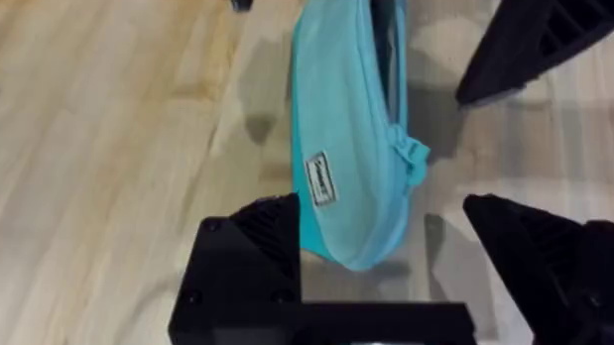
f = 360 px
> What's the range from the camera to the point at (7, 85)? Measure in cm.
30.5 cm
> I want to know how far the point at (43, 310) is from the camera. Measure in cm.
24.1 cm
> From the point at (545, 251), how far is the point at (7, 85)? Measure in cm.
39.6 cm
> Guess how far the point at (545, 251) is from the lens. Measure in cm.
13.0 cm
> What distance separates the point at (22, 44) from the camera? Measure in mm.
321 mm
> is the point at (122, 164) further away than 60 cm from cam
no
